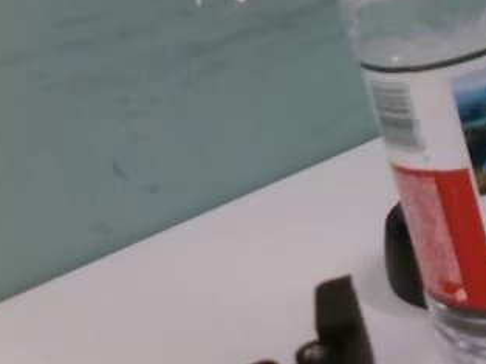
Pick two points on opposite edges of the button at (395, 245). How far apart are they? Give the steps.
True size ≈ 4.1 cm
Endpoints: (388, 214), (410, 304)
Apparent size = √((410 − 388)² + (304 − 214)²) = 93 px
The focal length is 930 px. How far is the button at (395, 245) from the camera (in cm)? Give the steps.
Distance from the camera = focal length × true size / apparent size = 930 × 4.1 / 93 = 41.0 cm
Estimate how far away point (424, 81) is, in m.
0.295
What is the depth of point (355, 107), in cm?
62.9
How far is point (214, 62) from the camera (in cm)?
58.0
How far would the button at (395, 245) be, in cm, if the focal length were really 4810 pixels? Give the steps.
Distance from the camera = focal length × true size / apparent size = 4810 × 4.1 / 93 = 212.1 cm
